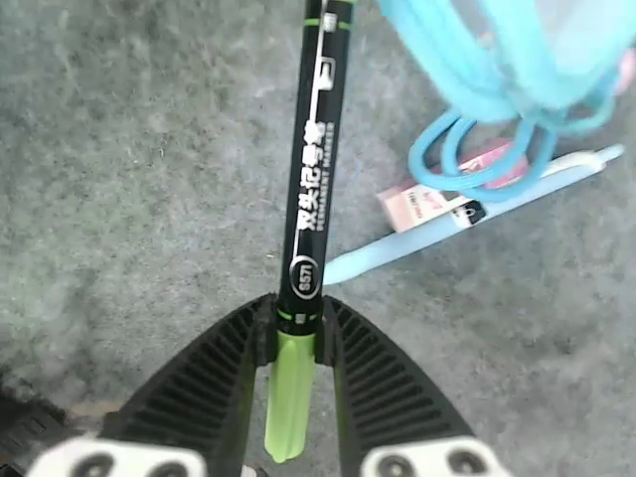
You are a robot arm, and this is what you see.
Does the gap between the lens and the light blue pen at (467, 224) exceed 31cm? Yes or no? No.
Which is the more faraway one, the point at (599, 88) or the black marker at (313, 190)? The point at (599, 88) is the farther one.
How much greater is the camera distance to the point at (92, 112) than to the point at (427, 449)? The point at (92, 112) is farther by 9.9cm.
